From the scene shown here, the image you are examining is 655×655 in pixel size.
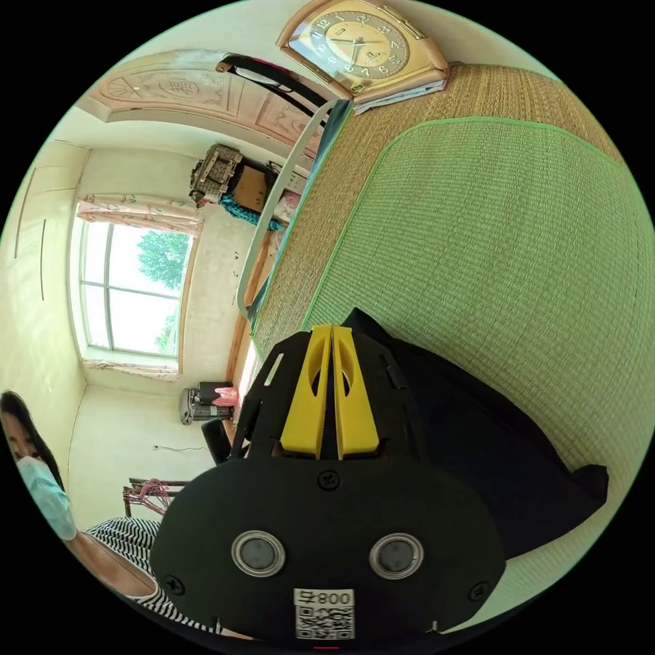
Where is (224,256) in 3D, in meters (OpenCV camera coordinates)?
(-1.527, -1.069, 2.337)

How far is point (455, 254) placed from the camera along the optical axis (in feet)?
0.623

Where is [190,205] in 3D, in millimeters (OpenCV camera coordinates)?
(-1780, -1586, 1689)

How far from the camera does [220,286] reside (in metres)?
2.548

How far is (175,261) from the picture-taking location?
6.914 feet

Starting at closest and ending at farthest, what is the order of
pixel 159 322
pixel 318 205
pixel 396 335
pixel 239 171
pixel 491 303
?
pixel 491 303 < pixel 396 335 < pixel 318 205 < pixel 239 171 < pixel 159 322

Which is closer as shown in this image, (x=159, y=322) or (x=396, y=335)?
(x=396, y=335)

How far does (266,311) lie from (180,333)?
3037mm

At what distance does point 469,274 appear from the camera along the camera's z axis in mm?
177

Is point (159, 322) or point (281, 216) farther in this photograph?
point (159, 322)

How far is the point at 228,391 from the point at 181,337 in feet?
4.090

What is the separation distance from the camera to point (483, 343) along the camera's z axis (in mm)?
162

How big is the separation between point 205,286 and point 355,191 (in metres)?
2.875

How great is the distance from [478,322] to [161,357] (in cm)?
424.4

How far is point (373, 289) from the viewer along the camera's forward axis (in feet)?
0.936

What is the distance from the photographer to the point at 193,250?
6.784 ft

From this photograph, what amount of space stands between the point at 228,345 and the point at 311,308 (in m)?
3.271

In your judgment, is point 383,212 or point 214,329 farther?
point 214,329

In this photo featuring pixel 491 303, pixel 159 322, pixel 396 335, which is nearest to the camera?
pixel 491 303

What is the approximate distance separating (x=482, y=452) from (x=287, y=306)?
1.601ft

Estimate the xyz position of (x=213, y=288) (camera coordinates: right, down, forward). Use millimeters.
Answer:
(-1784, -659, 2513)

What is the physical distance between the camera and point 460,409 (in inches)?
6.01

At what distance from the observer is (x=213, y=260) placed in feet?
7.521
